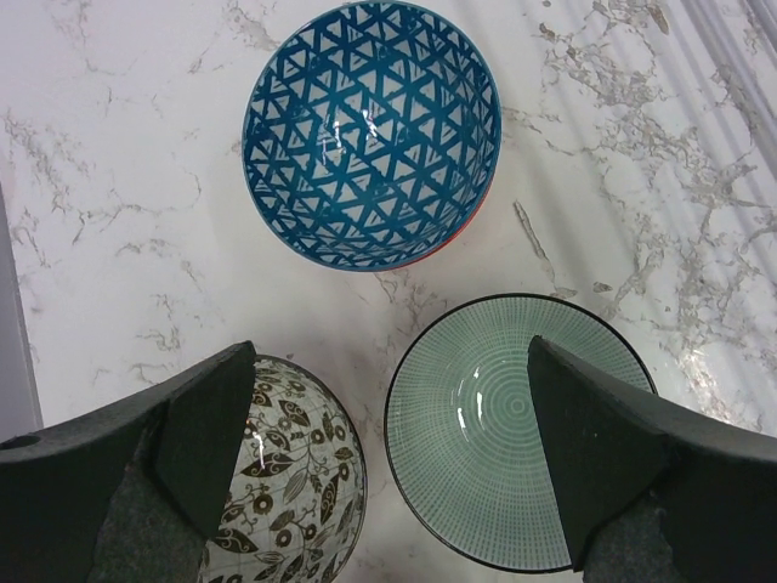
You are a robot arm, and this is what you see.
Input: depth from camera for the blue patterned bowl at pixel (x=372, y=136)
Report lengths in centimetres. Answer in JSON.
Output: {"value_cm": 25.4}
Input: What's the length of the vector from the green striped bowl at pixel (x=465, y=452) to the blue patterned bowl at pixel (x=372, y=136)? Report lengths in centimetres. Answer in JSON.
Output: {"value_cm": 17.0}
